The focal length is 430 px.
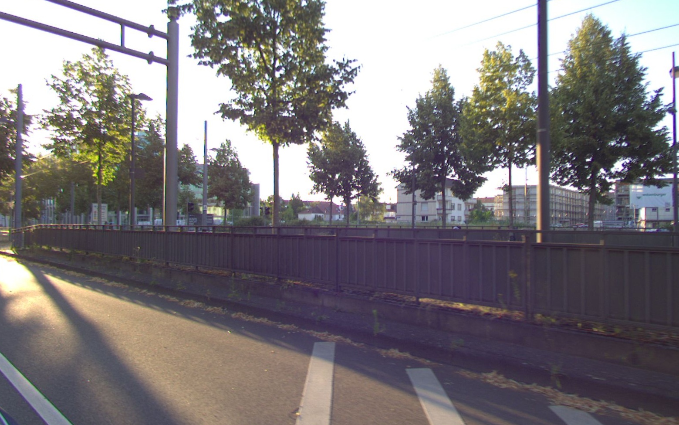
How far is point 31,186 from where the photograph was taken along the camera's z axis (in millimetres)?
62848

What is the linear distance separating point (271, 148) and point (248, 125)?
2.35 ft

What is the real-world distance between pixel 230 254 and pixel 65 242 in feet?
35.7

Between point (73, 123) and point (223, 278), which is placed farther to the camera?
point (73, 123)

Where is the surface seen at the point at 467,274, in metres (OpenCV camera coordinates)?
(1.50, 0.71, 5.04)

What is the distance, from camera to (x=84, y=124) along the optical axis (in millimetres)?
14132

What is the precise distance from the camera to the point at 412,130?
31.4 m

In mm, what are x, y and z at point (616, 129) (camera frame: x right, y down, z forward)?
(15504, -4481, 23772)

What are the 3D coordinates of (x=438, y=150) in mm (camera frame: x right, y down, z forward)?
(7025, -4245, 30442)

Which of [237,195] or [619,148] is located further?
[237,195]

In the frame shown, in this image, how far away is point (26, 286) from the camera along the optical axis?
10572 millimetres

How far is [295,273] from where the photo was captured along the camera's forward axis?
7.18 metres

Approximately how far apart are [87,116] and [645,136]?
83.1 ft

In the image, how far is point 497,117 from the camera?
52.0 feet

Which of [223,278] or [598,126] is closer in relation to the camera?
[223,278]

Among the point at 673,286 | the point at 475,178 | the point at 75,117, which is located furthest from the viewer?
the point at 475,178

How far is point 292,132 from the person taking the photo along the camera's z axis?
27.1 ft

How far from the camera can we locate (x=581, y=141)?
868 inches

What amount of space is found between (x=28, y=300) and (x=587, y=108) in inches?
951

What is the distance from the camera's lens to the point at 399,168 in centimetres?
3321

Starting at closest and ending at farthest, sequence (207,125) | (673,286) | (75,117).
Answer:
(673,286), (75,117), (207,125)

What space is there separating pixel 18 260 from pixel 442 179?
25.1 metres

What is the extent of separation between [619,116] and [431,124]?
10678 mm
